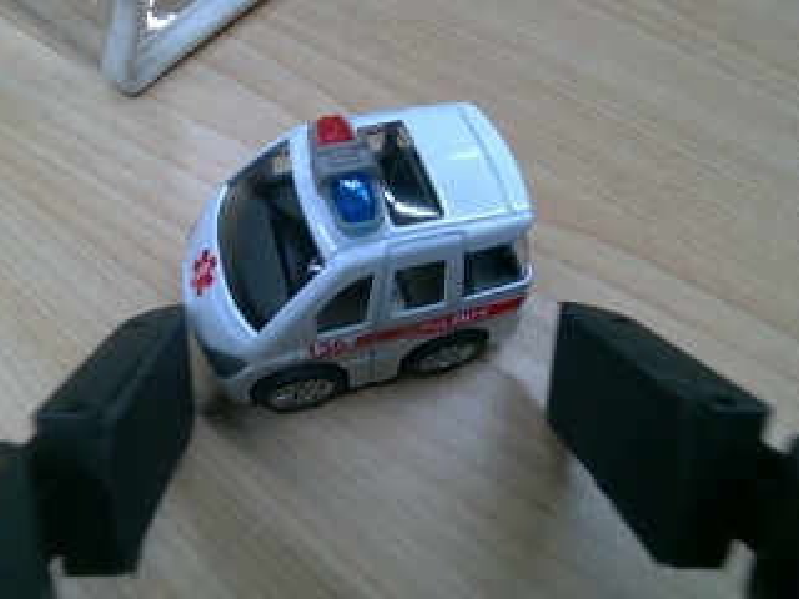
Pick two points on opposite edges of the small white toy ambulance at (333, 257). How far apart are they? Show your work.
Actual size: about 5.3 cm
Edge pixels: (184, 296), (528, 207)
Size in pixels = sqrt((528 - 184)^2 + (296 - 207)^2) = 355 px
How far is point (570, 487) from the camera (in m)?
0.100
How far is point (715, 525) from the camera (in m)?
0.063
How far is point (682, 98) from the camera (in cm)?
15.3
